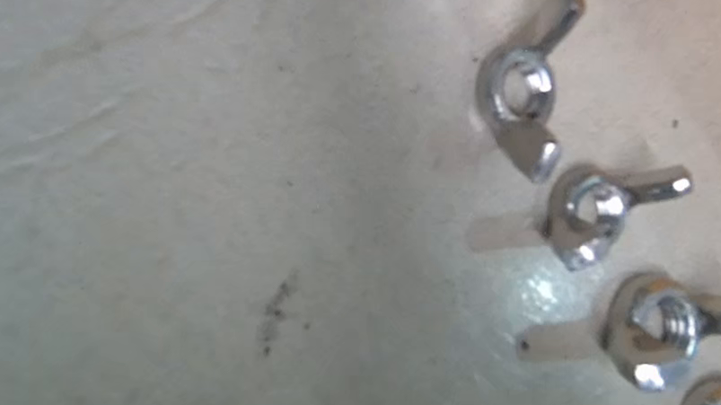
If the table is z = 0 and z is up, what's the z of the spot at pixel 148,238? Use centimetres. Around 0.0cm
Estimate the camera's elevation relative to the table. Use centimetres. Around 10.0cm
